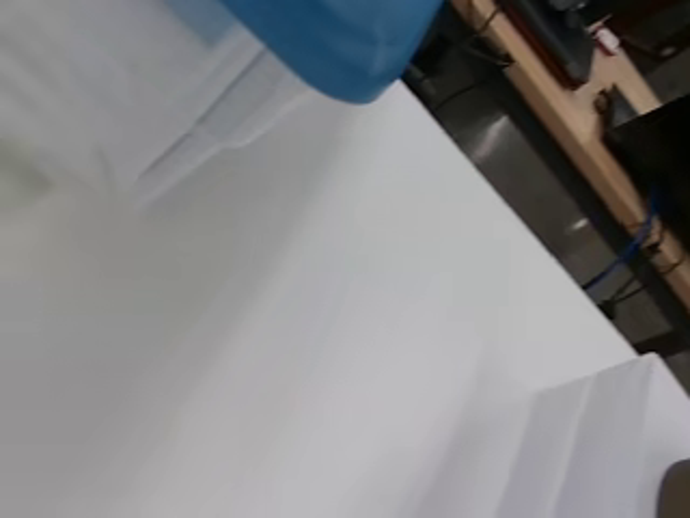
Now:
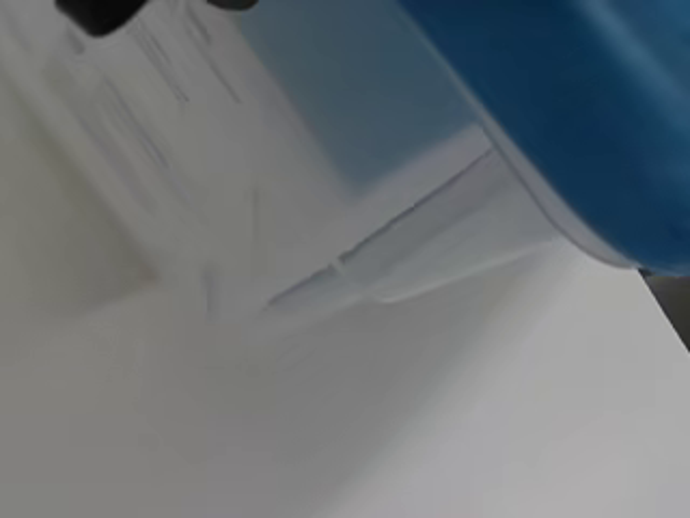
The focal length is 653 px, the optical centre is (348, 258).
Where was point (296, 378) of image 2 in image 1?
[163, 229]
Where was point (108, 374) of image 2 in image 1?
out of view
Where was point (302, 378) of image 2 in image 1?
[169, 228]
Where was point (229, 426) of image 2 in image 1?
[113, 271]
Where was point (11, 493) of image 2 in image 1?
out of view
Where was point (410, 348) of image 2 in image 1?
[258, 196]
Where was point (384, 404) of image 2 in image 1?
[245, 242]
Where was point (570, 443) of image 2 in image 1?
[402, 257]
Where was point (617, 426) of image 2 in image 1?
[437, 240]
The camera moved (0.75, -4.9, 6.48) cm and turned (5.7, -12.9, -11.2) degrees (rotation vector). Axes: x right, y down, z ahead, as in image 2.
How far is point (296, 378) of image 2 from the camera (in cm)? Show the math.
Match in image 1: (163, 229)
Lens distortion: small
Corrected for the turn = (163, 229) rotated by (-5.7, 12.9, 11.2) degrees = (317, 274)
Disparity in y = 274 - 378 = -104 px
Pixels from centre = 274 - 258 = 16 px
Depth = (focal length * move down - pixels from centre * move ahead) / disparity = (653 * (-4.9) - 16 * 6.48) / (-104) = (-3199.7 - 103.68) / (-104) = -3303.38 / (-104) = 31.8 cm
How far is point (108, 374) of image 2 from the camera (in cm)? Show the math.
Match in image 1: out of view, so can't triangulate
Depth by eye: about 26.9 cm
